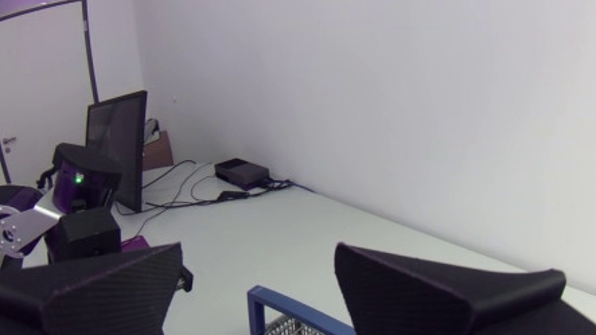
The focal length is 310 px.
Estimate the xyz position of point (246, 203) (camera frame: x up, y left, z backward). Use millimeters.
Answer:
(-122, 171, -1014)

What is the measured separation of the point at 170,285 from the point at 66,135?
9.097ft

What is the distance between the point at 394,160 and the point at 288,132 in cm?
43.2

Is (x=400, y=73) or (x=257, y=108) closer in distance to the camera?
(x=400, y=73)

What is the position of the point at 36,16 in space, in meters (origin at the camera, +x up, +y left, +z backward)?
(1.330, 2.173, -1.648)

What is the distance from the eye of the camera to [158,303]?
3.02 inches

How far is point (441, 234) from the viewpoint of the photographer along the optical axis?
2.355 feet

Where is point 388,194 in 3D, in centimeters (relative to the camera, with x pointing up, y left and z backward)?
(-7.4, -25.3, -82.8)

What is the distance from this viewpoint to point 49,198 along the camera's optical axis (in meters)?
0.227

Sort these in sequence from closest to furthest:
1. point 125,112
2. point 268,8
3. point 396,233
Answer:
point 396,233 → point 125,112 → point 268,8

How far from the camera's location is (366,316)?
8.3 cm

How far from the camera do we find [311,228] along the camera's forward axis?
2.721ft

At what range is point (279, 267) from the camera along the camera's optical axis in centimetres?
67.5

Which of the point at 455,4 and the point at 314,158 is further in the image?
the point at 314,158

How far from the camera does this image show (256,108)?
119.5 cm

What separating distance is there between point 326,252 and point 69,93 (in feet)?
8.277

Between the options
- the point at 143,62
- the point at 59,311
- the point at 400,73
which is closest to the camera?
the point at 59,311

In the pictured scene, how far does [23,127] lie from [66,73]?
23.85 inches

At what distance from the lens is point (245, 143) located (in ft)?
4.371

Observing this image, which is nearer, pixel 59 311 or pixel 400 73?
pixel 59 311

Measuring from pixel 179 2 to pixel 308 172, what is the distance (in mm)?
1257

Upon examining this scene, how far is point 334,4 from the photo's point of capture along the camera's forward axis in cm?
76.4

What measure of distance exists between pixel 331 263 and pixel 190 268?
33.6 centimetres
